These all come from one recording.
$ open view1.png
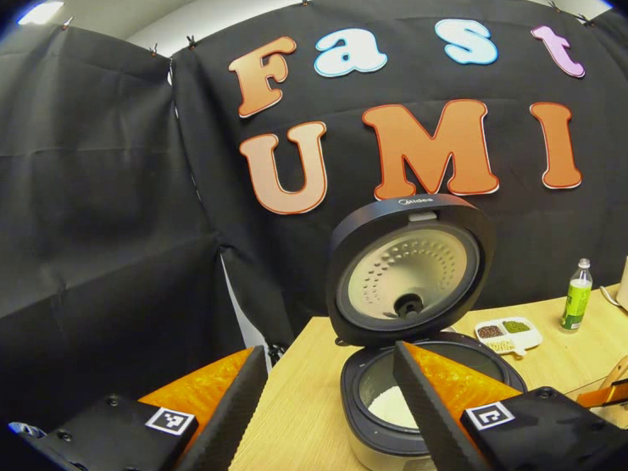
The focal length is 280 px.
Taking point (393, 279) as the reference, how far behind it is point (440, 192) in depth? 13.5 inches
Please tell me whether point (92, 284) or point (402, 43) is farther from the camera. point (402, 43)
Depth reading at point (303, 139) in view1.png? 31.4 inches
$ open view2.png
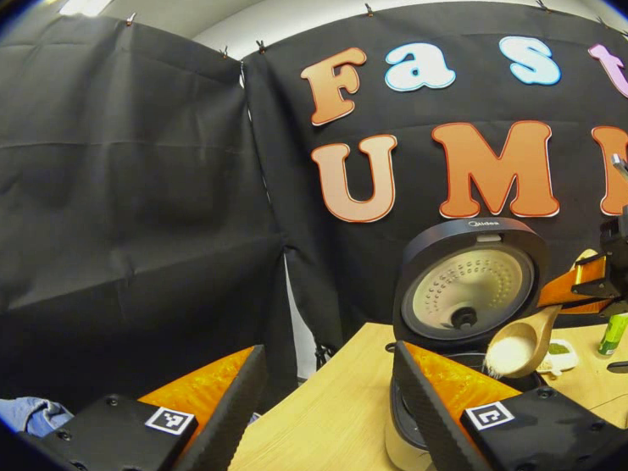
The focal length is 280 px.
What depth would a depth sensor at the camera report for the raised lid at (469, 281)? 12.8 inches
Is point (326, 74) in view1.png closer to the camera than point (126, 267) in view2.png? nope
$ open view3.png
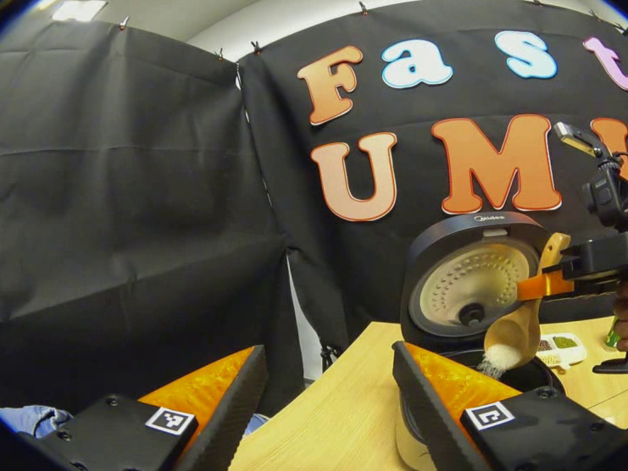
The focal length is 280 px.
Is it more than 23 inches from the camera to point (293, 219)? yep
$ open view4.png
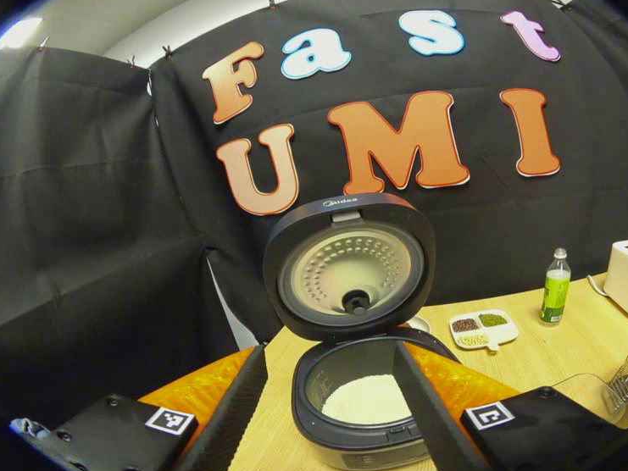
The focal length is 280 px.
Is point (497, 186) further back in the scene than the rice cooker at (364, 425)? yep
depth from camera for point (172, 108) 36.5 inches
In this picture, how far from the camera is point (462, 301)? 27.3 inches
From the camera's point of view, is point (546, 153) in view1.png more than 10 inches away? yep
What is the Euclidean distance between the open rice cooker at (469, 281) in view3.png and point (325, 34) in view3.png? 45.0 inches
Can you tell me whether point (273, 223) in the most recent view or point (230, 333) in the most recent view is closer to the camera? point (273, 223) in the most recent view
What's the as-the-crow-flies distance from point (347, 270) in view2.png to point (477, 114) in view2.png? 30.9 inches
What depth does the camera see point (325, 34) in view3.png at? 32.4 inches
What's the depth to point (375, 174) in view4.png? 28.8 inches
